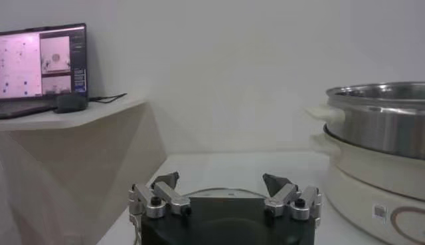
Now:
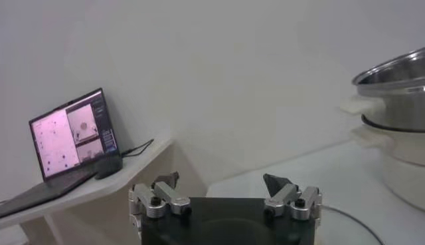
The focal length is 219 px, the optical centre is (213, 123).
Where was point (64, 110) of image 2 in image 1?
[38, 34]
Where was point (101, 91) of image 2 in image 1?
[84, 27]
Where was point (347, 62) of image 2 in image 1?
[330, 76]
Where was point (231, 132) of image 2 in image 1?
[205, 109]
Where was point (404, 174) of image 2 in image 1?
[341, 183]
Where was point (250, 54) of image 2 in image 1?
[245, 39]
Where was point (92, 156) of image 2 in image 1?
[57, 92]
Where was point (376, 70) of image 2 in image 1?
[349, 89]
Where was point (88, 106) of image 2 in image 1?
[66, 38]
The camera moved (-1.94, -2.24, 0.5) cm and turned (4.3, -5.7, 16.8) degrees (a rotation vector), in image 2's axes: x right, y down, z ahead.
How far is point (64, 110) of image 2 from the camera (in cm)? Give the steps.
Same point in image 1: (38, 34)
Lens distortion: small
Corrected for the turn = (38, 34) rotated by (-4.3, 5.7, -16.8) degrees = (60, 104)
Parallax in y = 104 - 110 = -6 px, too small to triangulate
Estimated depth ~ 78.8 cm
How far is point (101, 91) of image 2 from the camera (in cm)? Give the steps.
Same point in image 1: (84, 27)
Lens distortion: small
Corrected for the turn = (84, 27) rotated by (-4.3, 5.7, -16.8) degrees = (96, 85)
Parallax in y = 85 - 91 = -6 px, too small to triangulate
Estimated depth ~ 75.0 cm
